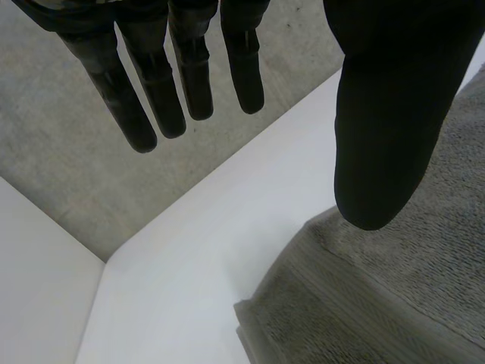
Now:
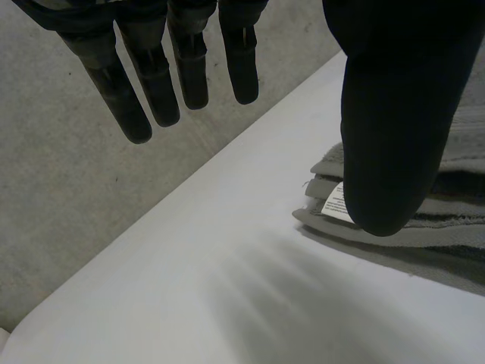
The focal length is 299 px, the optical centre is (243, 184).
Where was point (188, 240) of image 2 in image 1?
[272, 191]
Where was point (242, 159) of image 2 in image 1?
[324, 113]
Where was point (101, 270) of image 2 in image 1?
[182, 215]
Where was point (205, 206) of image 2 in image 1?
[287, 159]
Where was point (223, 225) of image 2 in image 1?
[312, 178]
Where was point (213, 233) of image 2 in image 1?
[300, 185]
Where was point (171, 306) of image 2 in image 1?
[263, 251]
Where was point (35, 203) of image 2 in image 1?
[123, 150]
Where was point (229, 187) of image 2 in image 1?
[313, 141]
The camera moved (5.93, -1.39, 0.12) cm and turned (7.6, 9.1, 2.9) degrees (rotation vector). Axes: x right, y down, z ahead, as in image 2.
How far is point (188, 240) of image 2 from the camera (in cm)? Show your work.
In image 1: (272, 191)
Lens distortion: small
With the camera's turn undone = (272, 191) rotated by (-7.6, -9.1, -2.9) degrees = (226, 231)
Disparity in x = 226 - 188 = 38 px
Pixels from centre = 226 - 243 = -17 px
Depth = (focal length · move right - pixels from centre · move ahead) / disparity = (299 · 5.93 - (-17) · 0.12) / 38 = (1773.07 - (-2.04)) / 38 = 1775.11 / 38 = 46.7 cm
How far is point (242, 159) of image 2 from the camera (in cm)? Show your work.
In image 1: (324, 113)
Lens distortion: small
With the camera's turn undone = (324, 113) rotated by (-7.6, -9.1, -2.9) degrees = (271, 153)
Disparity in x = 271 - 242 = 29 px
Pixels from centre = 271 - 243 = 28 px
Depth = (focal length · move right - pixels from centre · move ahead) / disparity = (299 · 5.93 - 28 · 0.12) / 29 = (1773.07 - 3.36) / 29 = 1769.71 / 29 = 61.0 cm
